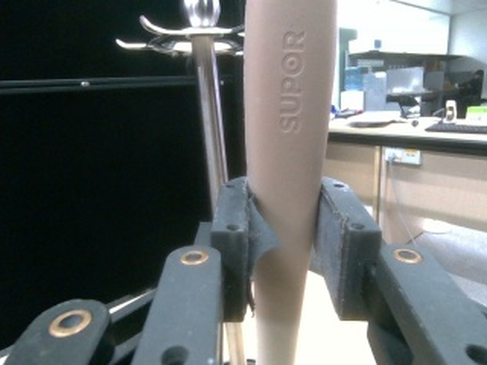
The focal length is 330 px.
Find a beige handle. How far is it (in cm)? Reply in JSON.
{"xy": [289, 46], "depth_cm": 7.9}
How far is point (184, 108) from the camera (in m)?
1.530
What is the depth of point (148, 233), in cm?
155.4
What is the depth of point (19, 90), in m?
1.129
